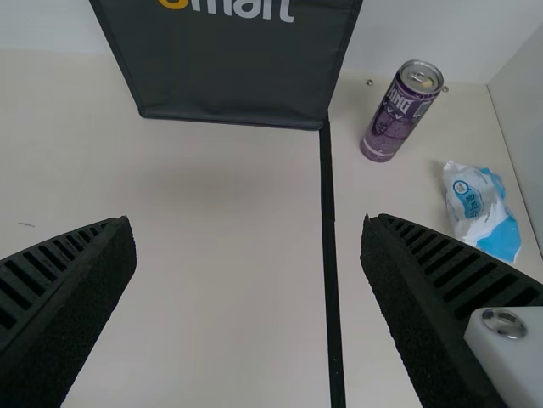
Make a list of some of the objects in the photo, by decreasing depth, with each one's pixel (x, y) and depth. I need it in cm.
blue and white packet: [478, 216], 43.7 cm
purple soda can: [414, 87], 39.4 cm

